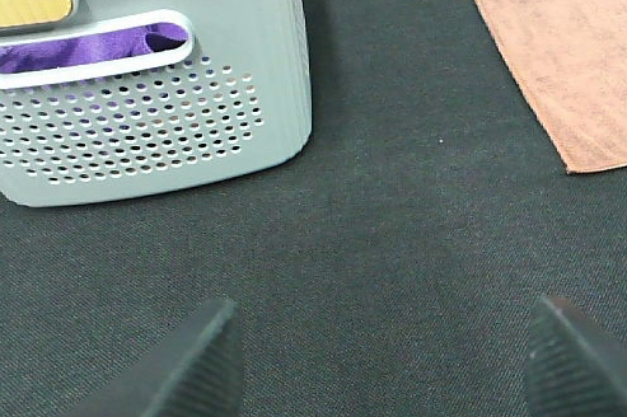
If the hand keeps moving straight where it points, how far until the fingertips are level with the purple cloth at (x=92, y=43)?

~0.275 metres

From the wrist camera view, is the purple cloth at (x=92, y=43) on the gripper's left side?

yes

